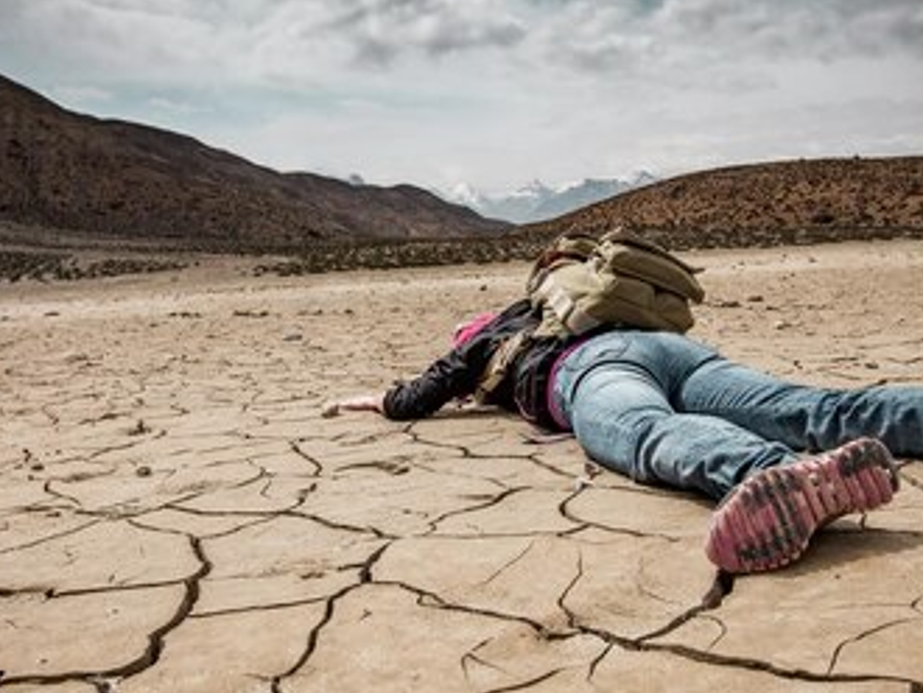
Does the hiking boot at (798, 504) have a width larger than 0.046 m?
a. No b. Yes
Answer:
b.
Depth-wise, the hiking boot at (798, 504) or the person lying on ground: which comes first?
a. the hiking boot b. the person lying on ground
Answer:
a.
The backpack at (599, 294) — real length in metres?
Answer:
0.5 m
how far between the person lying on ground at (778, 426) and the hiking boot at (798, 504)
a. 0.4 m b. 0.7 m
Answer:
a.
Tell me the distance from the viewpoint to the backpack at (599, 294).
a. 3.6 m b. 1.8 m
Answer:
b.
